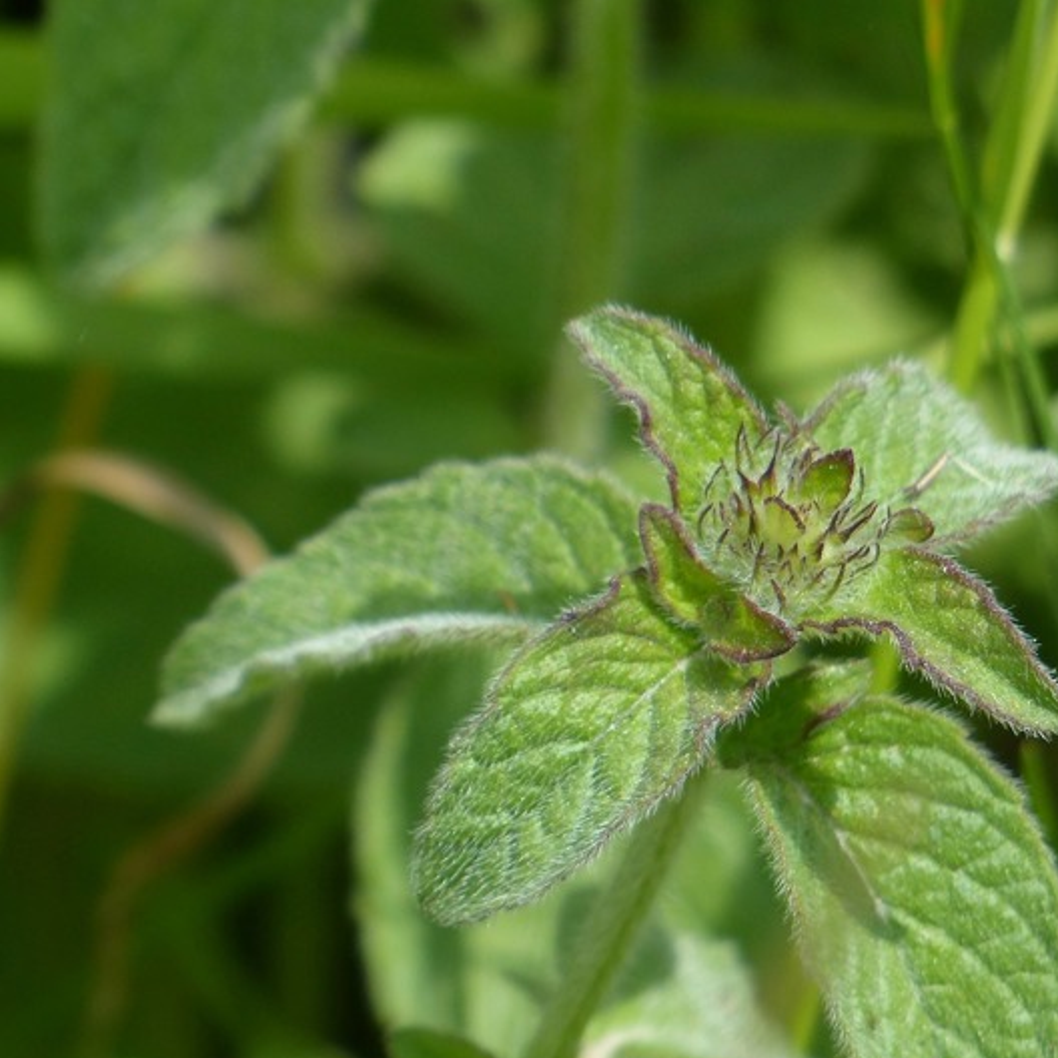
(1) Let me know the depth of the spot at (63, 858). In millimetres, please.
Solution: 379
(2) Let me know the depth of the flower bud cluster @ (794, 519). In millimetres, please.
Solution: 226
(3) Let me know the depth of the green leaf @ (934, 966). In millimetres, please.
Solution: 228
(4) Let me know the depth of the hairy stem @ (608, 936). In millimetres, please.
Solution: 235
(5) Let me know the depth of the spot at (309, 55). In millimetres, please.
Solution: 295
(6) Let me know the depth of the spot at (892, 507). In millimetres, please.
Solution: 230
